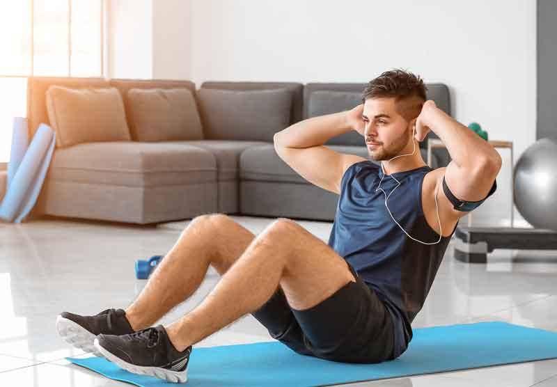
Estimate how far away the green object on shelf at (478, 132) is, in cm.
589.5
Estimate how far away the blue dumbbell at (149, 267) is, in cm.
438.3
